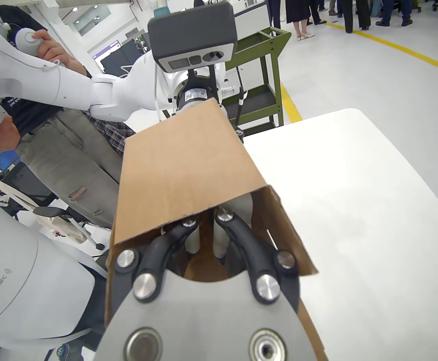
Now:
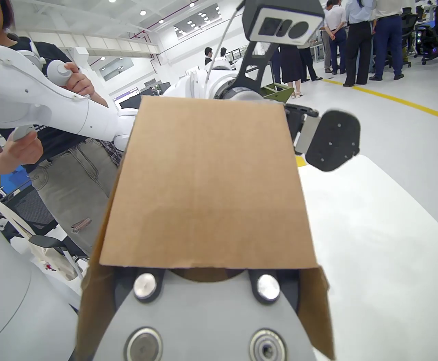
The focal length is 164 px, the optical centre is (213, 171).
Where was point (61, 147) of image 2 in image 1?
[40, 117]
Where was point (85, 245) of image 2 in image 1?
[86, 212]
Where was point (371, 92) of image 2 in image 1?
[375, 39]
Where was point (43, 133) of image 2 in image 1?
[19, 105]
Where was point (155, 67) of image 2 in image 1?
[136, 13]
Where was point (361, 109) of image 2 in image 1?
[363, 57]
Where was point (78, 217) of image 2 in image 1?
[73, 186]
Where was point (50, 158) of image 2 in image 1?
[31, 131]
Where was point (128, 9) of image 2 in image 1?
out of view
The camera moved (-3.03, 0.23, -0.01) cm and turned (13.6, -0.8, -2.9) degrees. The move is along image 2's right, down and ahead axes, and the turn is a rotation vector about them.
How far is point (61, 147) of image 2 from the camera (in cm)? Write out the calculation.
In image 1: (40, 117)
Lens distortion: too large to triangulate
Depth by eye ≈ 47.8 cm
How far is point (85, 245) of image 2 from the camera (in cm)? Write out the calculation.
In image 1: (86, 212)
Lens distortion: too large to triangulate
Depth by eye ≈ 58.9 cm
